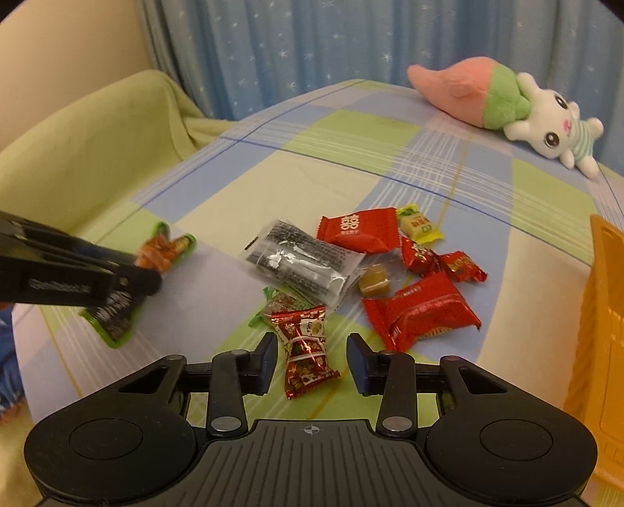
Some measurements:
Measured from the camera, the farther of the point at column 345, row 66 and the point at column 410, row 328 is the point at column 345, row 66.
Measured from the camera, the farther of the point at column 182, row 313 and the red twist-wrapped candy seen at column 306, row 351 is the point at column 182, row 313.
Measured from the camera, the farther of the point at column 86, row 269 and the point at column 395, row 113 is the point at column 395, row 113.
Measured from the camera, the farther of the point at column 186, row 139 and the point at column 345, row 60 is the point at column 186, row 139.
From the red twist-wrapped candy seen at column 306, row 351 to the point at column 182, row 313 it is 105 mm.
